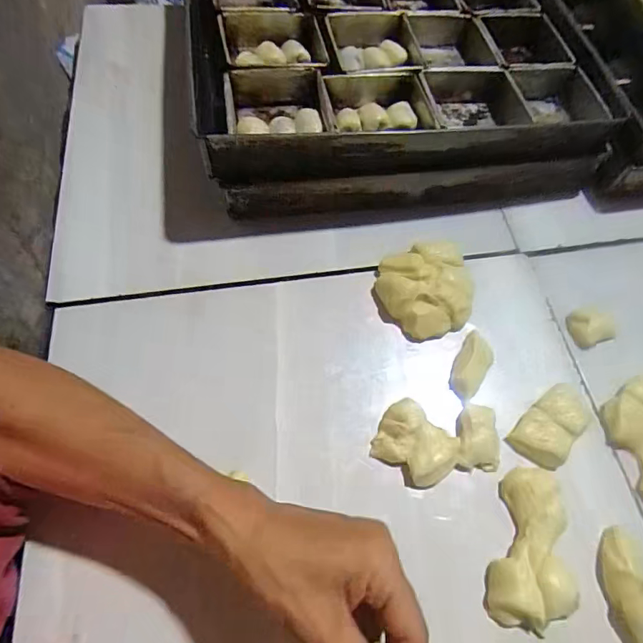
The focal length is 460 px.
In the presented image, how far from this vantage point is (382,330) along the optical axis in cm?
46.5

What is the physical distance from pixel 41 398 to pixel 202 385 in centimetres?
15.9

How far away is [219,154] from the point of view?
16.68 inches

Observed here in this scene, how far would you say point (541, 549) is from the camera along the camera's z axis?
35.7 centimetres

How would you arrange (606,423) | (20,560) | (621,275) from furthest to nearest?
(621,275) > (606,423) > (20,560)

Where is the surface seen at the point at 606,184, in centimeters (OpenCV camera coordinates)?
(35.2, -17.0, 52.9)

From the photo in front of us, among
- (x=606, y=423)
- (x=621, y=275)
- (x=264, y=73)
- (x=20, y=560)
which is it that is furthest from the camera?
(x=621, y=275)

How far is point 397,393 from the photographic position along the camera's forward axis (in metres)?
0.433

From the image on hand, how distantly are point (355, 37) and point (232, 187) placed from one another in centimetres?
29.7

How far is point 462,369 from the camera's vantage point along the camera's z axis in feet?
1.429

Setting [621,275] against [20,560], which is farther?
[621,275]

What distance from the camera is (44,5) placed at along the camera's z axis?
1347 mm

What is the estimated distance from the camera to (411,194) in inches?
20.29

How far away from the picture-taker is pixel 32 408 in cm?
29.8

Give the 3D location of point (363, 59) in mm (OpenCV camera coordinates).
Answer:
(55, -332, 557)

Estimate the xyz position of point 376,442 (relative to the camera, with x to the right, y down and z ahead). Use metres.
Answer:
(0.050, 0.105, 0.408)

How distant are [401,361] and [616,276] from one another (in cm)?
33.5

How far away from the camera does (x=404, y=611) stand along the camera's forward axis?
0.249 meters

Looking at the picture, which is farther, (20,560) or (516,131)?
(516,131)

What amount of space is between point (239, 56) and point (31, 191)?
90.1 cm

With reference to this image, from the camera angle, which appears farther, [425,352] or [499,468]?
[425,352]

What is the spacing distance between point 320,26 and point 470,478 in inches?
20.64

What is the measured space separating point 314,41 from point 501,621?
603mm
